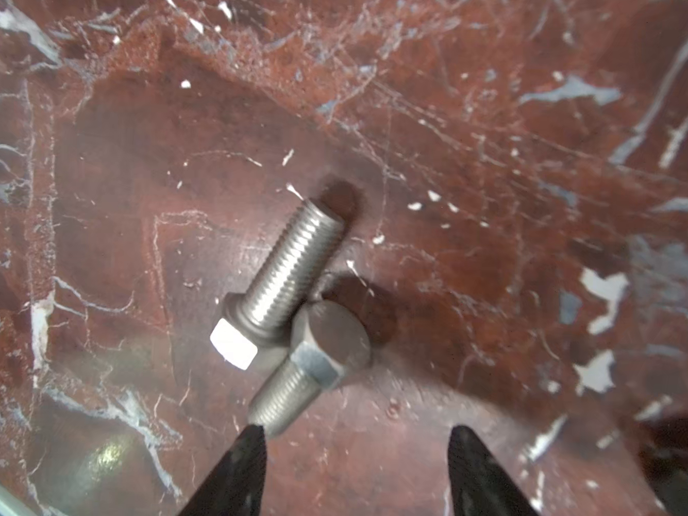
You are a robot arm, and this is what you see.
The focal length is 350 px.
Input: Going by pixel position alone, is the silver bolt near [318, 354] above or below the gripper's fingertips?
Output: In the 2D image, the silver bolt near [318, 354] is above the gripper's fingertips.
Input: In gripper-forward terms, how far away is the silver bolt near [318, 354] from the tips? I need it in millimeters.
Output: Still 9 mm.
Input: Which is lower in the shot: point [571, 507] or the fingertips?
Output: In the shot, point [571, 507] appears lower than the fingertips.
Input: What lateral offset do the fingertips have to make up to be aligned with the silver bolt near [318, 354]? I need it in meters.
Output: It's 0.011 m left.
